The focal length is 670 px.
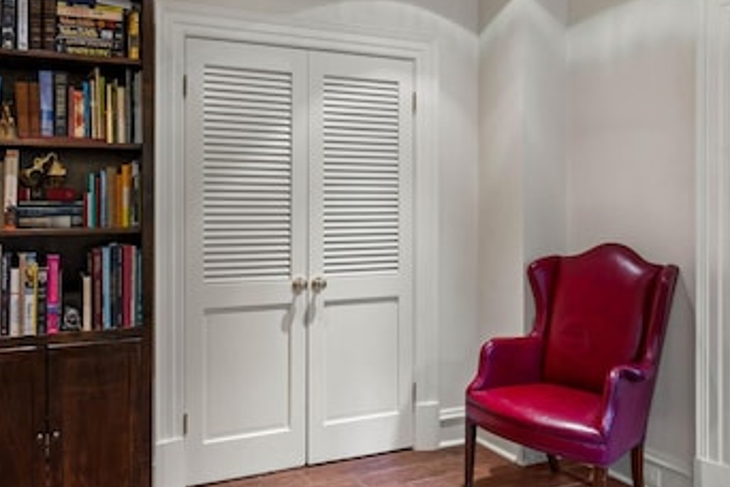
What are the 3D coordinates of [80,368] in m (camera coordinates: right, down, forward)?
(-1.07, 0.47, 2.39)

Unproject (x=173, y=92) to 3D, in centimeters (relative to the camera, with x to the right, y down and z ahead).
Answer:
(-87, -68, 291)

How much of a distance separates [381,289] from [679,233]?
4.53ft

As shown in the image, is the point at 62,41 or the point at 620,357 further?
the point at 620,357

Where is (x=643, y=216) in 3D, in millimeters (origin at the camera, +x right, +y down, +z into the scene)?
(1271, -129, 3308)

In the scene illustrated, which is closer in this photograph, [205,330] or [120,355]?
[120,355]

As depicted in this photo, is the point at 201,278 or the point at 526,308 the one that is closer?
the point at 201,278

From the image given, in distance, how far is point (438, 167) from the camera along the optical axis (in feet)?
12.1

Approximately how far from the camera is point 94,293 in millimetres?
2463

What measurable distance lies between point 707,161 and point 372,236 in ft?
4.95

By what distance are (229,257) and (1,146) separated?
1.15 m

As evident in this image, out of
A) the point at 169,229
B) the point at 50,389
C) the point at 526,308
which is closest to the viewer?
the point at 50,389

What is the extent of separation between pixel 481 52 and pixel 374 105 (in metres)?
0.75

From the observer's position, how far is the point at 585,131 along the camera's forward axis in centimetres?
358

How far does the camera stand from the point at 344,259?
3431 mm

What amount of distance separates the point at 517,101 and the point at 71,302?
94.1 inches

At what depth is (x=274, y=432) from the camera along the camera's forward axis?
10.7 ft

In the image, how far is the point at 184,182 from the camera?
297cm

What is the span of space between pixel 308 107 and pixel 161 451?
1.77 metres

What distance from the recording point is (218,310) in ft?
10.2

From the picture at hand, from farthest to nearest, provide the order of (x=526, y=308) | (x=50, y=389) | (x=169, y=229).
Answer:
(x=526, y=308) > (x=169, y=229) > (x=50, y=389)

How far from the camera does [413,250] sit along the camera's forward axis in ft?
11.9

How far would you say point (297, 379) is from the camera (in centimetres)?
332
